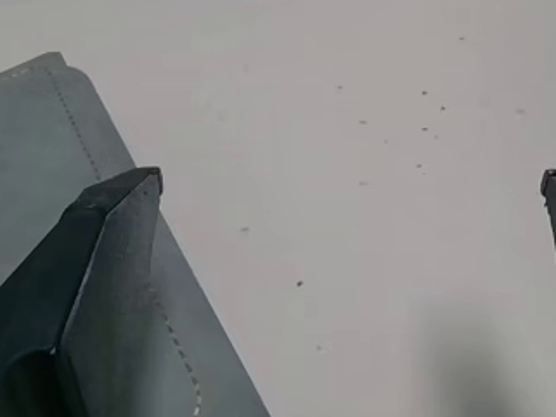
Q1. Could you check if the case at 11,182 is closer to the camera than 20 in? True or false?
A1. true

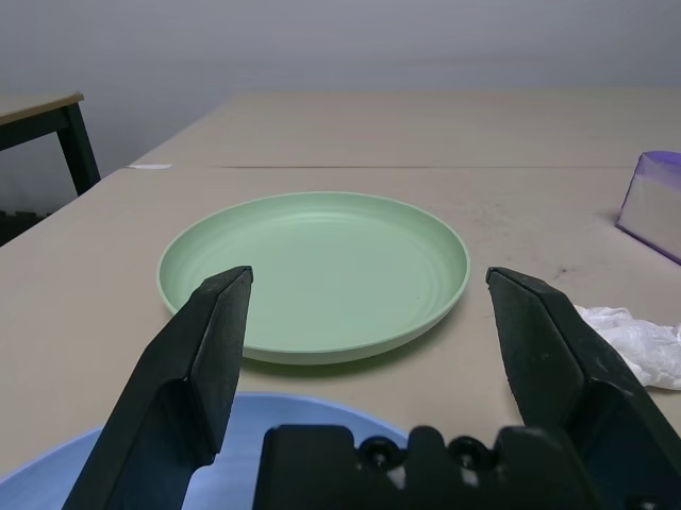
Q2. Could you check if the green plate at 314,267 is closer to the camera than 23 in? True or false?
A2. true

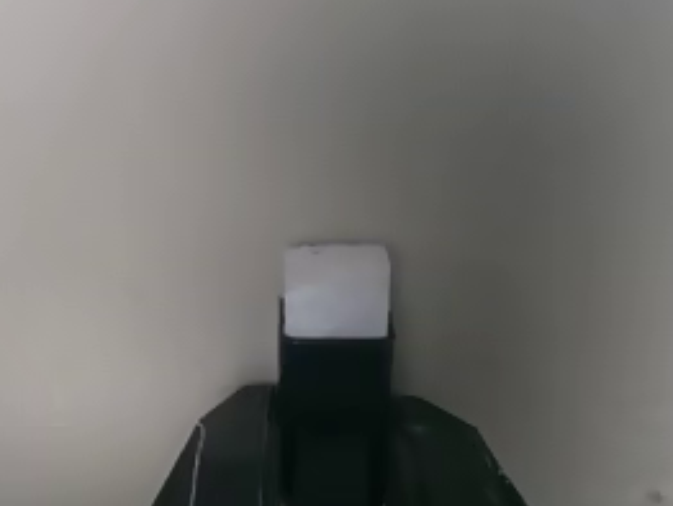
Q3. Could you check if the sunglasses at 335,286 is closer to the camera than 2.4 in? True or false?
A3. false

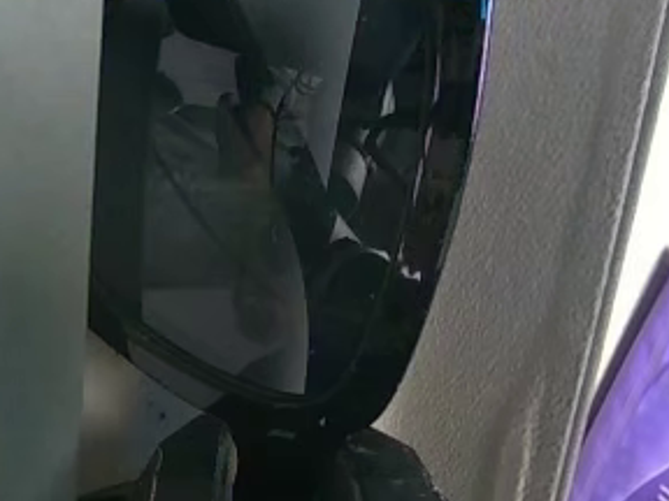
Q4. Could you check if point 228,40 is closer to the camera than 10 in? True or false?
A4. true

